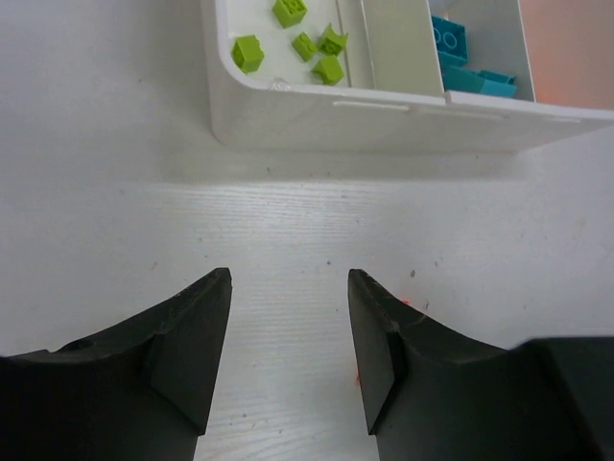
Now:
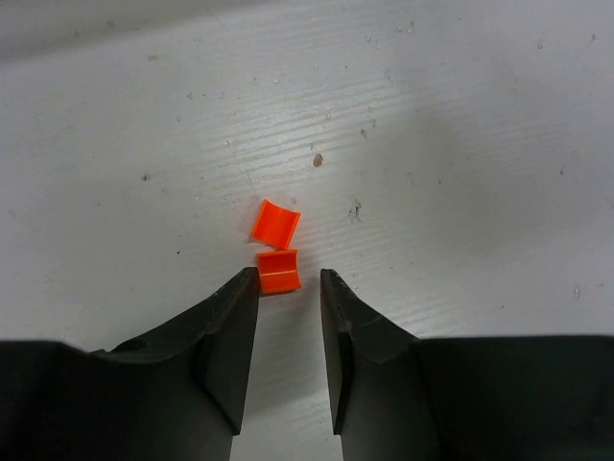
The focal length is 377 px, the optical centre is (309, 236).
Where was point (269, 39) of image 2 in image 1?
[400, 201]
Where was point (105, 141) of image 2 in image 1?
[313, 237]
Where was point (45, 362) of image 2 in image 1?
on the gripper
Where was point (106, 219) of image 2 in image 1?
[305, 282]
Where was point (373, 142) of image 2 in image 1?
[440, 269]
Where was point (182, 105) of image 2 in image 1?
[354, 226]
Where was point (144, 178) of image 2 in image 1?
[328, 263]
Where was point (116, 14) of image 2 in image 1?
[332, 169]
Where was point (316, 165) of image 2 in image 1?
[412, 276]
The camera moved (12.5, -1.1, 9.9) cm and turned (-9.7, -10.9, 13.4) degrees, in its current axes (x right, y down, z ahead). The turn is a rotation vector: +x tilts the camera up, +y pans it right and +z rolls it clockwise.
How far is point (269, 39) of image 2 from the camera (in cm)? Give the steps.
In image 1: (400, 201)
Lens distortion: small
Corrected for the turn = (400, 201) rotated by (9.7, 10.9, -13.4) degrees = (465, 99)
Disparity in x = 465 - 269 = 196 px
Pixels from centre = 465 - 309 = 156 px
Depth = (focal length * move right - pixels from centre * move ahead) / disparity = (377 * 12.5 - 156 * 9.9) / 196 = (4712.5 - 1544.4) / 196 = 3168.1 / 196 = 16.2 cm
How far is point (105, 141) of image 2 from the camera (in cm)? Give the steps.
In image 1: (313, 237)
Lens distortion: small
Corrected for the turn = (313, 237) rotated by (9.7, 10.9, -13.4) degrees = (378, 163)
Disparity in x = 378 - 105 = 273 px
Pixels from centre = 378 - 309 = 69 px
Depth = (focal length * move right - pixels from centre * move ahead) / disparity = (377 * 12.5 - 69 * 9.9) / 273 = (4712.5 - 683.1) / 273 = 4029.4 / 273 = 14.8 cm
